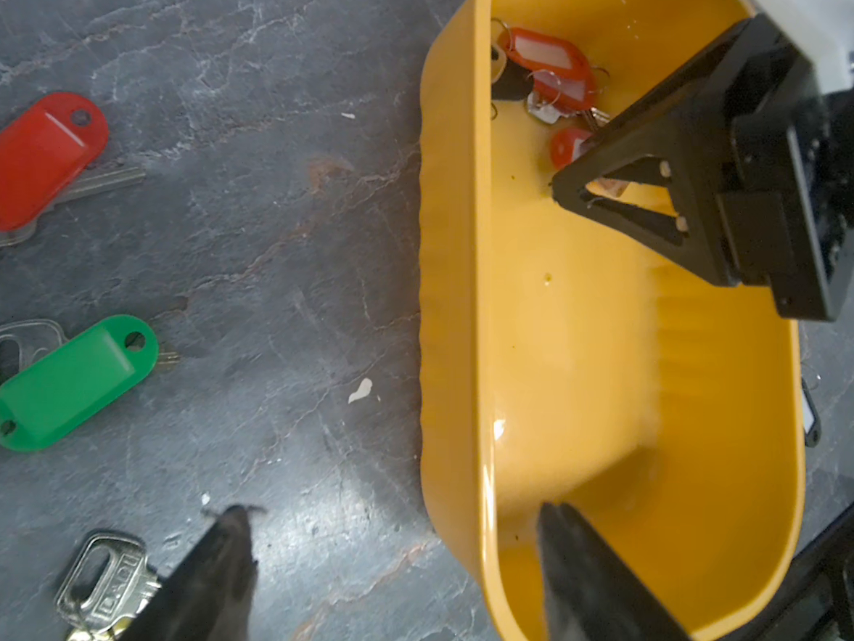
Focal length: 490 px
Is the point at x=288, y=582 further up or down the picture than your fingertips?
Down
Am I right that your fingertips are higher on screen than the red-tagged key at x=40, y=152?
Nope
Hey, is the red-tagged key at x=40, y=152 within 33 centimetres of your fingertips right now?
Yep
